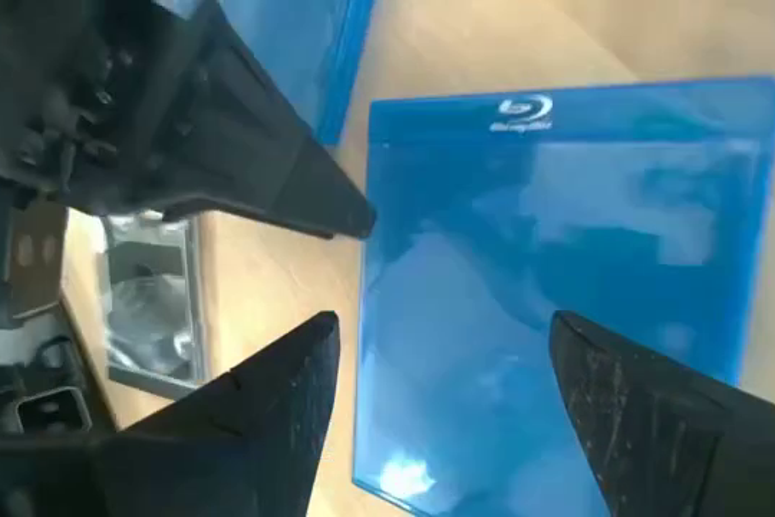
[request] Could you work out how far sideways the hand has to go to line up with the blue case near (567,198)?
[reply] About 4.5 cm to the right.
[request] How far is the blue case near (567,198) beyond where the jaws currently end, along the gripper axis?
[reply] 5.7 cm or so.
